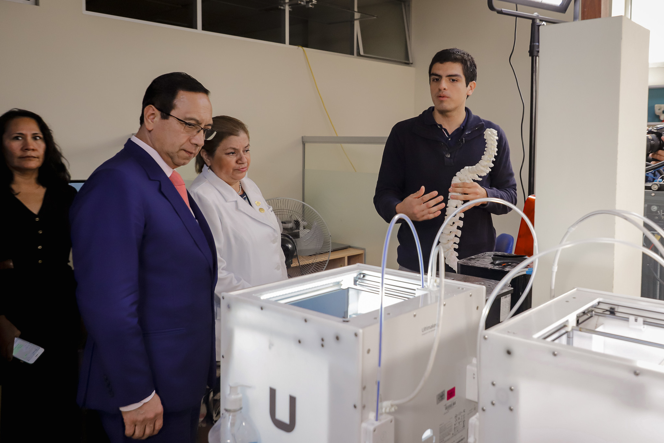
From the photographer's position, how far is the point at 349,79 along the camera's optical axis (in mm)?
4137

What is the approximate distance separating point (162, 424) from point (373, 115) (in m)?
3.57

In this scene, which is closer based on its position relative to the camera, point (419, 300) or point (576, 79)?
point (419, 300)

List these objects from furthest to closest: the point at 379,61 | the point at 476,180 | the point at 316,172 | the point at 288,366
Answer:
the point at 379,61
the point at 316,172
the point at 476,180
the point at 288,366

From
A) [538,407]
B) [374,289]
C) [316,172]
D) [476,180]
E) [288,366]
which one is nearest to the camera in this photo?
[538,407]

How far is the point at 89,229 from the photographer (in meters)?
1.00

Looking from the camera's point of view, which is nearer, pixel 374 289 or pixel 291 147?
pixel 374 289

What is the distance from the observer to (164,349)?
3.65 ft

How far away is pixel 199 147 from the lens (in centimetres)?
125

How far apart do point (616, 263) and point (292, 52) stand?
3.06 metres

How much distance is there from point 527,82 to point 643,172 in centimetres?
299

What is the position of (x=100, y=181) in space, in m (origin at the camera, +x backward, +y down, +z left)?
(-1.04, -0.08, 0.47)

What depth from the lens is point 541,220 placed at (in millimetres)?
1251

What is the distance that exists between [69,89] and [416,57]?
3.06 metres

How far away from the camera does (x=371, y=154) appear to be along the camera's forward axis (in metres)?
3.12

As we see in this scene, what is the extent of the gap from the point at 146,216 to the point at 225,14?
8.99 feet

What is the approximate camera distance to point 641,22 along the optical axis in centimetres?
350

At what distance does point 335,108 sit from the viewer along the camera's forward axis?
13.3 feet

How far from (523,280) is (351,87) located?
3.06 m

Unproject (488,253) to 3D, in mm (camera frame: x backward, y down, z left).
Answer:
(-1605, 100, -492)

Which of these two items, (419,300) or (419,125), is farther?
(419,125)

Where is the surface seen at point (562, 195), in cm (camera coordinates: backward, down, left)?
(-121, -6, -54)

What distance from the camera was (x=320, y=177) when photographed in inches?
143
